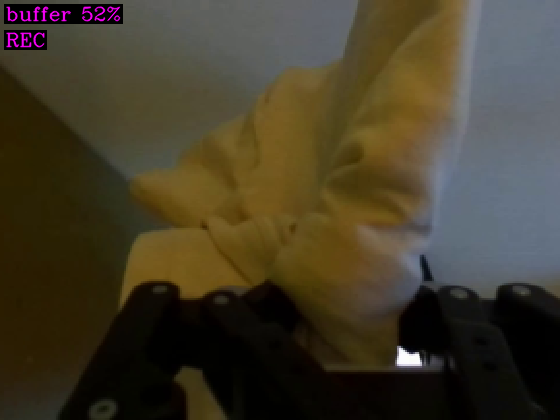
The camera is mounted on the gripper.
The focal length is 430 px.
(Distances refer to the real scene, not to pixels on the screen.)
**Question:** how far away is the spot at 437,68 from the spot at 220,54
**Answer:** Around 20.8cm, point to point.

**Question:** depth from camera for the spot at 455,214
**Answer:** About 46.3cm.

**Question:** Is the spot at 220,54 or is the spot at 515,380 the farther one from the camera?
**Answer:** The spot at 220,54, by depth.

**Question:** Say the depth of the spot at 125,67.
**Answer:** Approximately 29.3cm.

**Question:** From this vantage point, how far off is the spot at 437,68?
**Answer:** About 12.0cm.

